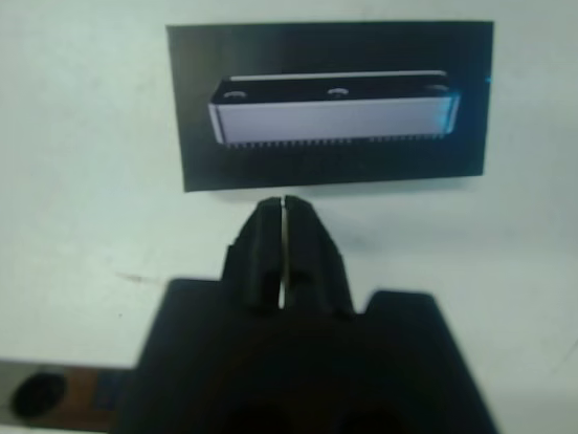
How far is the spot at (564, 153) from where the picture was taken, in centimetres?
14.8
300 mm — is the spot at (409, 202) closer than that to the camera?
Yes
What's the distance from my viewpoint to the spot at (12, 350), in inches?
5.5
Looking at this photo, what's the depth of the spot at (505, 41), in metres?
0.139
